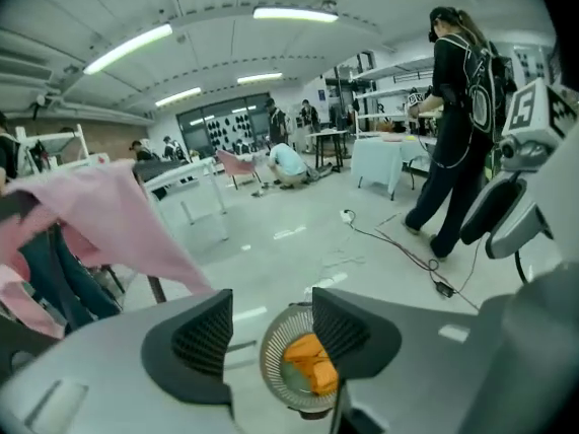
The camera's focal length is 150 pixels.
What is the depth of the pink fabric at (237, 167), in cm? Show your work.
Real size ≈ 65.9 cm
Edges: (220, 160), (251, 173)
Apparent size = √((251 - 220)² + (173 - 160)²) = 34 px
Distance from the camera = focal length · real size / apparent size = 150 · 65.9 / 34 = 290.7 cm
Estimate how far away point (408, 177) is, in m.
1.99
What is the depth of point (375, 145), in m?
1.48
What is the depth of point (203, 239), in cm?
160.1
